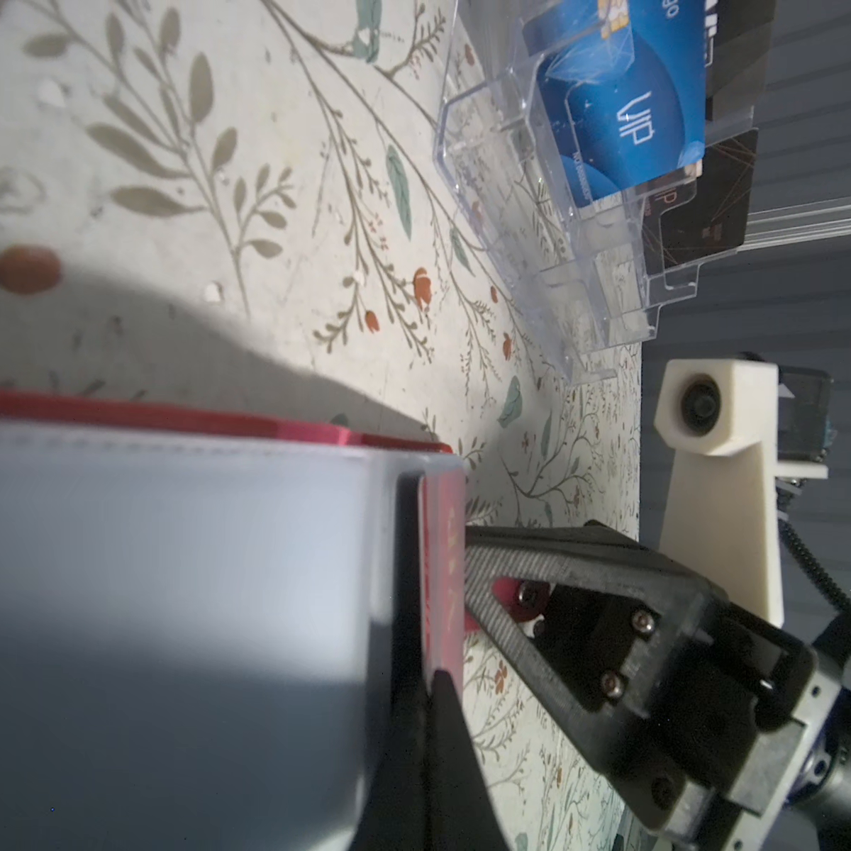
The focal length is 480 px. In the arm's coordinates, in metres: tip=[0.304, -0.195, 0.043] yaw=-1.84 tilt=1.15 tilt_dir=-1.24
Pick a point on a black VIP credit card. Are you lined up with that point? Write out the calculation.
Black VIP credit card: pixel (691, 232)
Going straight down, the gripper lands at: (314, 667)
Gap right in the picture ≈ 0.212 m
Gap up in the picture ≈ 0.163 m
Picture right, in the arm's axes = (cos(yaw), sin(yaw)) = (cos(-1.84), sin(-1.84)) = (-0.266, -0.964)
Picture up, in the arm's axes = (-sin(yaw), cos(yaw)) = (0.964, -0.266)
Move = gap right · picture right + gap up · picture up = 0.212 · (-0.266, -0.964) + 0.163 · (0.964, -0.266) = (0.101, -0.248) m
Target = tip + move = (0.304, -0.195) + (0.101, -0.248) = (0.405, -0.443) m
Distance to move = √(0.101² + (-0.248)²) = 0.268 m
Lined up (within 0.02 m)? 0.268 ≥ 0.02, so no
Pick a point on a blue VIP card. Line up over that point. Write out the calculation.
Blue VIP card: pixel (625, 81)
Going straight down, the gripper lands at: (314, 667)
Gap right in the picture ≈ 0.091 m
Gap up in the picture ≈ 0.173 m
Picture right, in the arm's axes = (cos(yaw), sin(yaw)) = (cos(-1.84), sin(-1.84)) = (-0.266, -0.964)
Picture up, in the arm's axes = (-sin(yaw), cos(yaw)) = (0.964, -0.266)
Move = gap right · picture right + gap up · picture up = 0.091 · (-0.266, -0.964) + 0.173 · (0.964, -0.266) = (0.143, -0.134) m
Target = tip + move = (0.304, -0.195) + (0.143, -0.134) = (0.447, -0.329) m
Distance to move = √(0.143² + (-0.134)²) = 0.196 m
Already lined up (within 0.02 m)? 0.196 ≥ 0.02, so no
